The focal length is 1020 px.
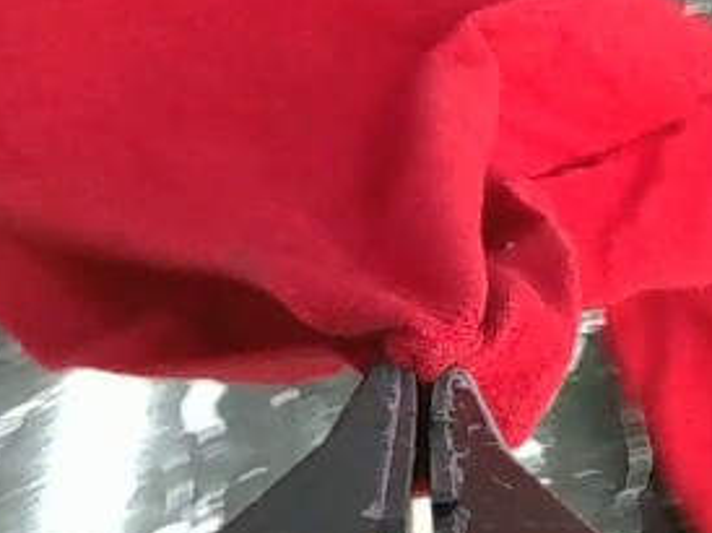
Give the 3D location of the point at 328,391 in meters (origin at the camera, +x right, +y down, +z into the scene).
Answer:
(-0.010, 0.048, 0.392)

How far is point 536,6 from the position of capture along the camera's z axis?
0.408 meters

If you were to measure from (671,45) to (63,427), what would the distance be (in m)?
0.302

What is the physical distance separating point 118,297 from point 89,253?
16 mm

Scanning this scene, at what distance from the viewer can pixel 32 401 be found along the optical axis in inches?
13.62

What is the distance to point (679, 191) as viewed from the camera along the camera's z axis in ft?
1.467

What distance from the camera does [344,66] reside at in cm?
37.7

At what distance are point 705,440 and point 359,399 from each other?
37.1cm

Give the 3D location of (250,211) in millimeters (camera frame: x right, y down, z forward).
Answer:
(-33, -18, 330)

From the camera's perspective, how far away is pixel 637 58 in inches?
17.10

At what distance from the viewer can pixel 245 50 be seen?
37.0 cm

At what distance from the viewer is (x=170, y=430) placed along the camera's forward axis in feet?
1.197

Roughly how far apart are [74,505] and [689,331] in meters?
0.277

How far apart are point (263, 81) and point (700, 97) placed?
0.212 meters

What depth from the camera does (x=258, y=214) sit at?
1.081 feet

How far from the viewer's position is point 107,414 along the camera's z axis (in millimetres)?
356

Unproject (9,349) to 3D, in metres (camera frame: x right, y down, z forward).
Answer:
(-0.114, 0.027, 0.344)

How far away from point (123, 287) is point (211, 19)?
11.3 centimetres
